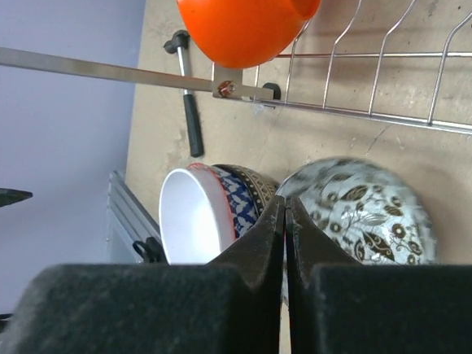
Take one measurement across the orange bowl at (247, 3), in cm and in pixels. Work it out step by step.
Physical size ≈ 8.4 cm
Edge pixels: (181, 15), (312, 15)
Size in pixels = 312 - 181 = 131 px
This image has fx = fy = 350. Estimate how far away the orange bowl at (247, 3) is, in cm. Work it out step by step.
Depth = focal length × physical size / size in pixels = 350 × 8.4 / 131 = 22.4 cm
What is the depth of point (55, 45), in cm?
53.3
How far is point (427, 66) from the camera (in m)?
0.240
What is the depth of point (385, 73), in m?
0.263
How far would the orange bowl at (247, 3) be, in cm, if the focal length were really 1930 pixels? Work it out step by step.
Depth = focal length × physical size / size in pixels = 1930 × 8.4 / 131 = 123.8 cm
